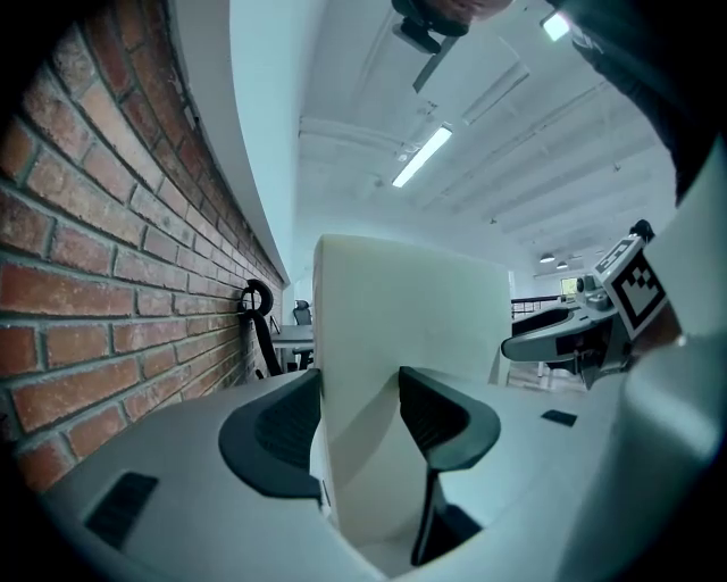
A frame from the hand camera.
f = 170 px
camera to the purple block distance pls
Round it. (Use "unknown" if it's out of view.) unknown
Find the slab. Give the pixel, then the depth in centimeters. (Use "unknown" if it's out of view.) (409, 331), 11 cm
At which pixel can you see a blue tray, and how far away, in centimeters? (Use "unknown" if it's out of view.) unknown
